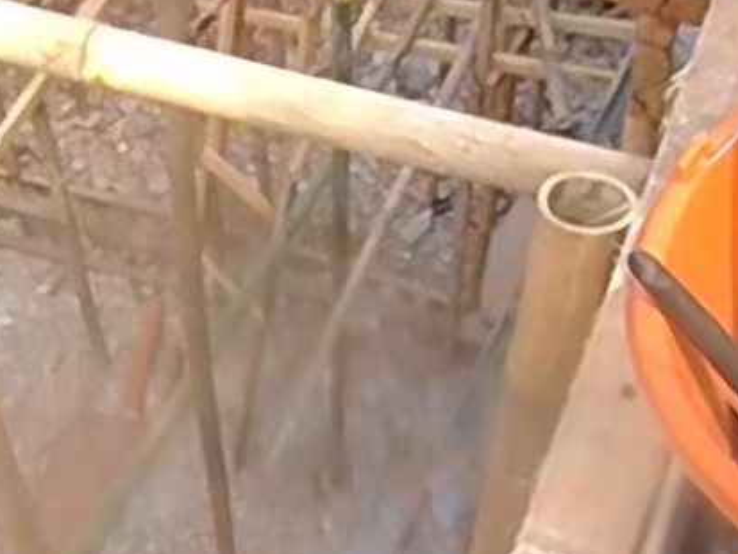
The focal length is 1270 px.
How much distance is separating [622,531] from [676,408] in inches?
5.50

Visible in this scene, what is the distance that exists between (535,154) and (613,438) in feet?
1.287

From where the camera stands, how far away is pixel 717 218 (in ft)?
1.814

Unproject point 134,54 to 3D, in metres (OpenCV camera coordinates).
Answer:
(-0.191, -0.181, 1.051)

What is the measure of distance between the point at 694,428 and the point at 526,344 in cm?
36.4

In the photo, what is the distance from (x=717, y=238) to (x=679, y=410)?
10.8cm

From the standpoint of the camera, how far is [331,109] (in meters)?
1.023

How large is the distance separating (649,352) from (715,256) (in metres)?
0.089

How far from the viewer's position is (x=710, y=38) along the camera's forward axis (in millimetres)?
871

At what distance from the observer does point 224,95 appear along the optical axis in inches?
40.81

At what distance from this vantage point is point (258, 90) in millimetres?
1031

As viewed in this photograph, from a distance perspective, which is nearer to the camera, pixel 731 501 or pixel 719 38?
pixel 731 501

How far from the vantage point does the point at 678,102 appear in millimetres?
826

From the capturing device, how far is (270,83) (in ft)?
3.366

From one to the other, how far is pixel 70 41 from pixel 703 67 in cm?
51.9

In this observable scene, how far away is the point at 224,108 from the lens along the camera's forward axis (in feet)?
3.422

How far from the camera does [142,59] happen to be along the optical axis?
41.38 inches

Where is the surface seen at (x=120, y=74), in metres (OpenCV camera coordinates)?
(-0.203, -0.165, 1.051)

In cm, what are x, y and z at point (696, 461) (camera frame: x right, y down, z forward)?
(12.0, 6.8, 46.8)
